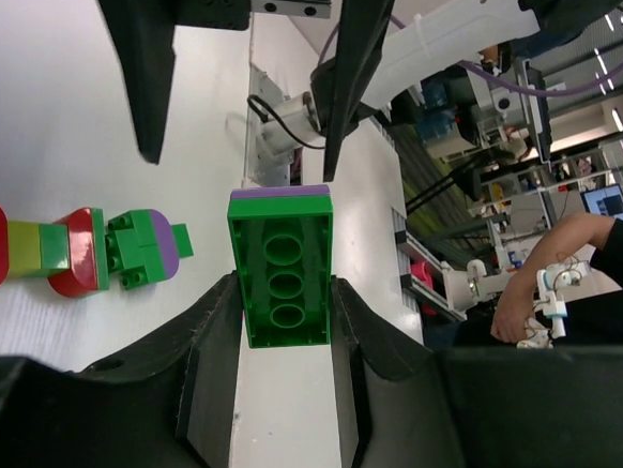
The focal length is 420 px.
(1) Point (559, 439) vs point (571, 141): is the first one farther from the camera? (yes/no)
Solution: No
(2) Depth reading at point (267, 54) (centimeters)?
Solution: 67.1 cm
(3) distance from camera to point (513, 178) (centimeters)?
Solution: 369.7 cm
(4) For this image, determine the depth of point (202, 290). Use centimeters.
Solution: 42.8 cm
(5) How far off is point (58, 239) from whoever took this picture (centimeters)?
Solution: 28.5 cm
(6) what depth is point (36, 84) at
Use centimeters.
Solution: 33.2 cm
(7) what is distance between point (571, 141) and point (513, 178)
Use centimeters.
Solution: 64.4 cm
